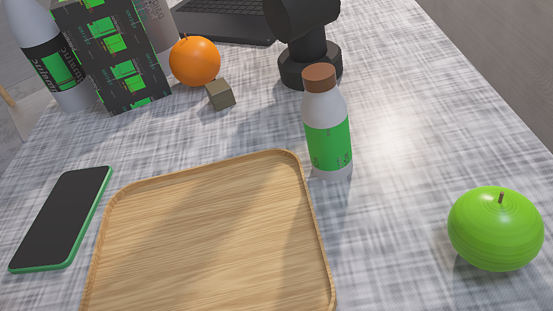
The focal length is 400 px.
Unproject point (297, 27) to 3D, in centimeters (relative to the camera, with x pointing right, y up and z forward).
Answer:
(2.5, 15.5, 48.6)

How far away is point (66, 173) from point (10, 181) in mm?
92

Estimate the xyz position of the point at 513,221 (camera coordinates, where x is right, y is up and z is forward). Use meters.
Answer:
(0.164, -0.045, 0.277)

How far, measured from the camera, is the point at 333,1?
0.494m

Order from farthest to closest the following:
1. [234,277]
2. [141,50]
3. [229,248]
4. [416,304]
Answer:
[141,50]
[229,248]
[234,277]
[416,304]

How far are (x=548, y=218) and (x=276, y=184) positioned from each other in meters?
0.246

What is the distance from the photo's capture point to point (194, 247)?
386mm

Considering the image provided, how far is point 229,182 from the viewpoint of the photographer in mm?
443

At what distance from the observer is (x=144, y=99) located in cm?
60.7

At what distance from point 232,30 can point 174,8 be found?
224mm

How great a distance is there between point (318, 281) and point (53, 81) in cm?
50.3

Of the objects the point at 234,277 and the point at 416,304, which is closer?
the point at 416,304

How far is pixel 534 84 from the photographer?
645 mm

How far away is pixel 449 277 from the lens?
0.316 metres

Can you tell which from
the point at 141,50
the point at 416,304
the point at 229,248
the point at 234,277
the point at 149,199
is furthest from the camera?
the point at 141,50

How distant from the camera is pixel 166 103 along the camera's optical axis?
60.3 cm

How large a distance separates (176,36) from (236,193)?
0.352 m

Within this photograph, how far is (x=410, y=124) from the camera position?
18.01 inches

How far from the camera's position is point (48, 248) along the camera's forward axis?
1.367 ft

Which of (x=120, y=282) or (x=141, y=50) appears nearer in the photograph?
(x=120, y=282)

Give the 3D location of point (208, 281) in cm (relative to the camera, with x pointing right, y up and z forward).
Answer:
(-6.0, -11.1, 35.5)

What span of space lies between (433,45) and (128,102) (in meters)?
0.453

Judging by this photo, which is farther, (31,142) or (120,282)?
(31,142)
